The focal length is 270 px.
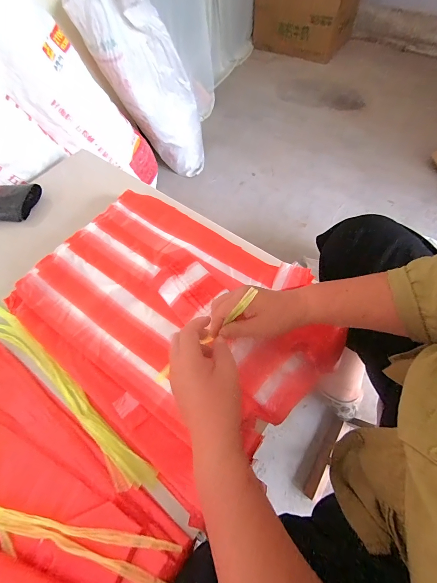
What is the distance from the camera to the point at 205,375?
301mm

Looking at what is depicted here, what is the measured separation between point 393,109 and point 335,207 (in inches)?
33.61

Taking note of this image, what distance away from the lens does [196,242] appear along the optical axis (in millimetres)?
538

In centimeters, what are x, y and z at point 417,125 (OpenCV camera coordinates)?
(105.7, -88.6, 145.6)

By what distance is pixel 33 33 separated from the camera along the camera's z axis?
0.684 metres

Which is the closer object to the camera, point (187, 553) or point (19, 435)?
point (187, 553)

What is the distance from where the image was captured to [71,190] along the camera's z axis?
69.2 cm

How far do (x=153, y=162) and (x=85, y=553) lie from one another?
3.910 feet

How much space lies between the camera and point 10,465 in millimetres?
376

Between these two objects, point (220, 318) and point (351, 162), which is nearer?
point (220, 318)

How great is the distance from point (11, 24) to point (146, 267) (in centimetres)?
74.7

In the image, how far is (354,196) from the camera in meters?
1.192

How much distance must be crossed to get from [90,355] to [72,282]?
15.0cm

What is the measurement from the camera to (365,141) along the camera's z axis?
140.3 cm

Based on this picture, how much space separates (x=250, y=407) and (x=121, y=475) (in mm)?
203

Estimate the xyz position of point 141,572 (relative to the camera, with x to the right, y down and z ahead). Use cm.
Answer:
(-9.2, 33.1, 32.5)

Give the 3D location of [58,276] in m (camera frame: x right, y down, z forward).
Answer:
(-0.299, -0.029, 0.496)

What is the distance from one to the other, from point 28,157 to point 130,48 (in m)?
0.530

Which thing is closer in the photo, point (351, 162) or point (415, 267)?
point (415, 267)

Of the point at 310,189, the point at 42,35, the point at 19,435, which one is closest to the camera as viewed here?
the point at 19,435

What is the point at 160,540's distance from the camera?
0.337 meters

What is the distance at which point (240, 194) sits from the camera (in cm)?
125.4

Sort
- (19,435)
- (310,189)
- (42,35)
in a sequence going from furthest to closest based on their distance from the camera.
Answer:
(310,189) → (42,35) → (19,435)
